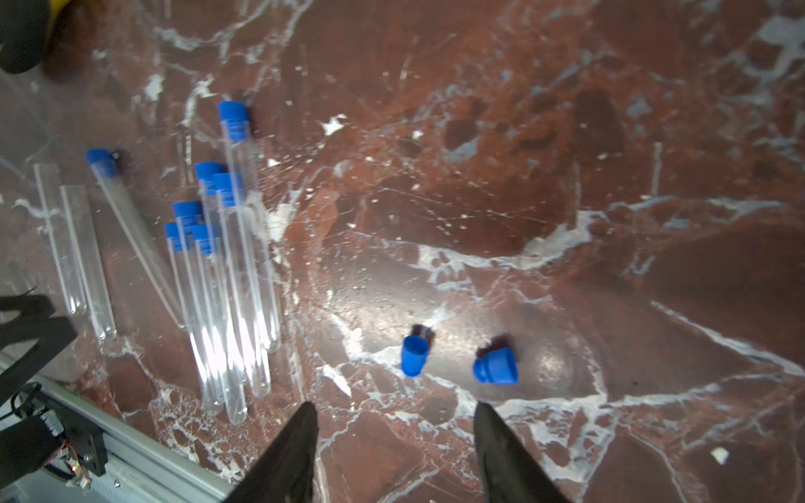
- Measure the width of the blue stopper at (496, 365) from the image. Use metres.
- 0.021 metres
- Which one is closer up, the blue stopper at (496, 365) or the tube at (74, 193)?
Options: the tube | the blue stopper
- the blue stopper
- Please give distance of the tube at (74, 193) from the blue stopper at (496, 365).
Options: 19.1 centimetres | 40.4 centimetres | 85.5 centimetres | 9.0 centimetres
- 40.4 centimetres
